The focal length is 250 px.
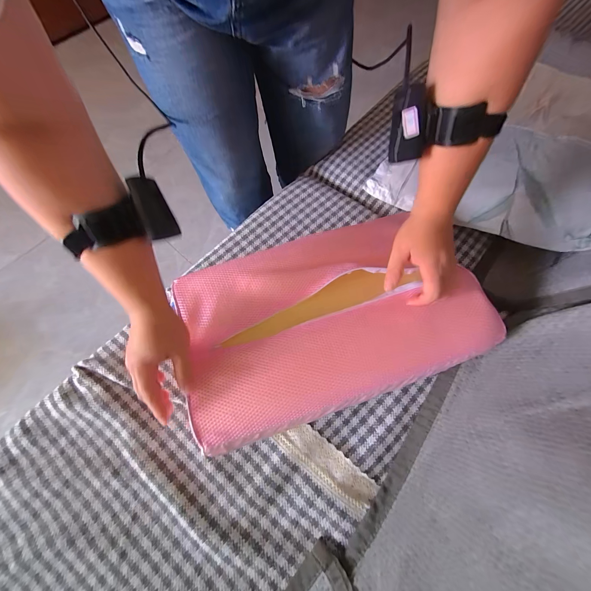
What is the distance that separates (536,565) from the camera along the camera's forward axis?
0.211 m

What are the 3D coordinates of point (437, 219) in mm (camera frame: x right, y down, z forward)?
(177, -94, 313)

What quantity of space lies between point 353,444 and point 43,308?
127.5 centimetres

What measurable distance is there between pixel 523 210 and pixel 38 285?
62.29 inches

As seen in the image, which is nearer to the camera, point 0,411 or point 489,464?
point 489,464

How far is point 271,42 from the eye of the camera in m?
0.384

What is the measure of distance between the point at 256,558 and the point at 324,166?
2.458 ft

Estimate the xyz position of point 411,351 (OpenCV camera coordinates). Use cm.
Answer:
(17.2, 8.3, 37.4)

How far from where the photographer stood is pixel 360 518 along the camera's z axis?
0.364 m

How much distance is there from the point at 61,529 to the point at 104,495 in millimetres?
66

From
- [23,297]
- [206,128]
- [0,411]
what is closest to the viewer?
[206,128]

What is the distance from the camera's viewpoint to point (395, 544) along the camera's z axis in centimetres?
30.9

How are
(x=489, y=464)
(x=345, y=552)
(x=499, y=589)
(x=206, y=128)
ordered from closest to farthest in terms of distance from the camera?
(x=499, y=589) < (x=489, y=464) < (x=345, y=552) < (x=206, y=128)

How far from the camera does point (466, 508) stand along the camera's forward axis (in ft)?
0.925

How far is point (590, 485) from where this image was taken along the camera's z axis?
0.699 feet

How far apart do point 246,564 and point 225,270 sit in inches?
16.73

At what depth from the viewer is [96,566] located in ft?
1.166

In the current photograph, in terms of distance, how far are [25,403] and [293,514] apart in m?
1.071

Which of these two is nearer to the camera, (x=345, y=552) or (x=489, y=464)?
(x=489, y=464)

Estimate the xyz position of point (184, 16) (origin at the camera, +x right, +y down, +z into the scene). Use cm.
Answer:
(-14.5, -36.2, 32.6)

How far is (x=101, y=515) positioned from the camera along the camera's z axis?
376 mm

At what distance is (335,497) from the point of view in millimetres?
369

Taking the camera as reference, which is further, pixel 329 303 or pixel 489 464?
pixel 329 303
